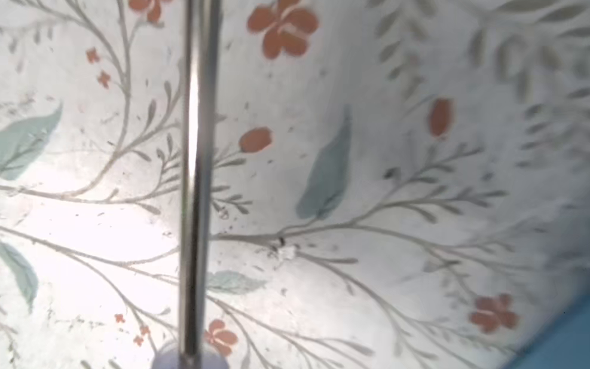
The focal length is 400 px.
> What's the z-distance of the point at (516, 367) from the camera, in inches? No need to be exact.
6 inches
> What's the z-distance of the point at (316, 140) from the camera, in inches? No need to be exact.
5 inches
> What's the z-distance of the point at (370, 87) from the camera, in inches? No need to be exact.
5 inches
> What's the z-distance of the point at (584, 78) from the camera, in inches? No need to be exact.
5 inches
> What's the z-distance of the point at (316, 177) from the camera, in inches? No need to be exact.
5 inches
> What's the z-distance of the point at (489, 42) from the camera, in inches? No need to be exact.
5 inches
